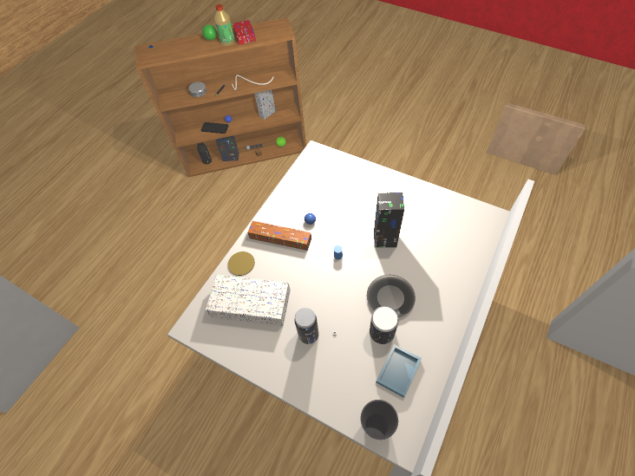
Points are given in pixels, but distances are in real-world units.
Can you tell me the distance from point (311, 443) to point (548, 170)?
1978 mm

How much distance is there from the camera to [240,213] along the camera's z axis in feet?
7.90

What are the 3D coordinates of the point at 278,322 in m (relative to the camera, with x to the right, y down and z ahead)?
(-0.116, 0.246, 1.224)

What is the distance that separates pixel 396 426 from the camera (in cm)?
99.4

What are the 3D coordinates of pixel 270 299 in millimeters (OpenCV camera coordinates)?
(-139, 182, 1235)

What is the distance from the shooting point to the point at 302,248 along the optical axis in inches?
54.37

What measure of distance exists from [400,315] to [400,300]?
52 millimetres

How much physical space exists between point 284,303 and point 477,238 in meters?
0.67

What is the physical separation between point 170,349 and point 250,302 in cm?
97.8

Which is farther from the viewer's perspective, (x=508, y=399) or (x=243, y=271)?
(x=508, y=399)

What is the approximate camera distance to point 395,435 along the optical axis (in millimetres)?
1073

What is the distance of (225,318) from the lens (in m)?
1.27

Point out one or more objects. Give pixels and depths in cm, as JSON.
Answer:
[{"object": "coaster", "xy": [241, 263], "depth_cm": 136.8}, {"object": "plate", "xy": [391, 294], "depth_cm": 128.1}, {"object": "box", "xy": [388, 218], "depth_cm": 123.8}]

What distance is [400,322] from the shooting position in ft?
4.05

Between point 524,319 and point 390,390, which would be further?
point 524,319

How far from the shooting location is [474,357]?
190.1 centimetres

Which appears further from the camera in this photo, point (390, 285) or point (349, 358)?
point (390, 285)

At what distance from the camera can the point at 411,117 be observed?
2.75 m
